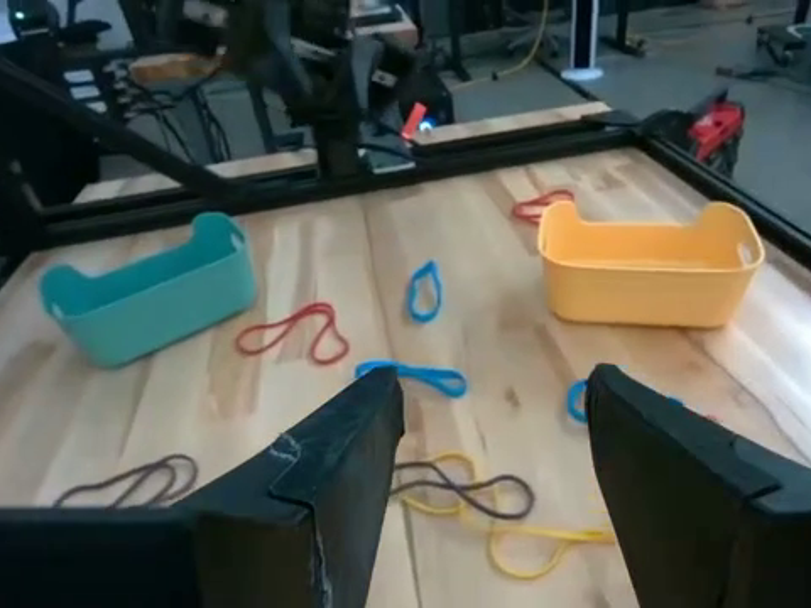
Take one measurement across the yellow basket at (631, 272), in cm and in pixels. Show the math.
Physical size ≈ 14.1 cm
Edges: (544, 263), (759, 265)
Size in pixels = √((759 - 544)² + (265 - 263)²) = 215 px
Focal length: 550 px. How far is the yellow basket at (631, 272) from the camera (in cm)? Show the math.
Distance = focal length × physical size / size in pixels = 550 × 14.1 / 215 = 36.1 cm
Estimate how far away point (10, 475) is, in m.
0.35
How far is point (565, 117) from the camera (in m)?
0.80
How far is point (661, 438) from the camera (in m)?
0.08
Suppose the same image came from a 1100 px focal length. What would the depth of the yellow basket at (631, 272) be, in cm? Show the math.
Distance = focal length × physical size / size in pixels = 1100 × 14.1 / 215 = 72.1 cm
